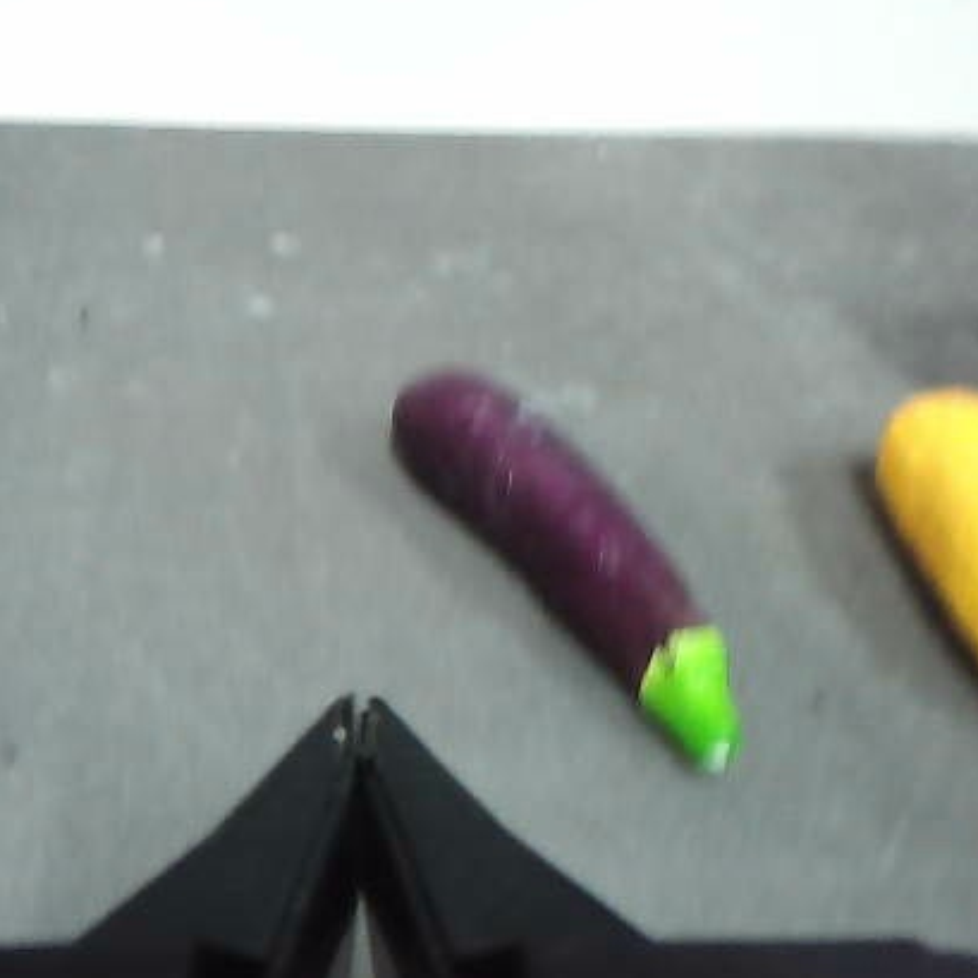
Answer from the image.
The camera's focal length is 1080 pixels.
Query: Report the depth value at the eggplant seen at column 469, row 441.
A) 34.8cm
B) 16.1cm
C) 75.1cm
Result: A
Query: Would a 8cm slot accommodate the eggplant seen at column 469, row 441 widthwise?
A) No
B) Yes
Result: B
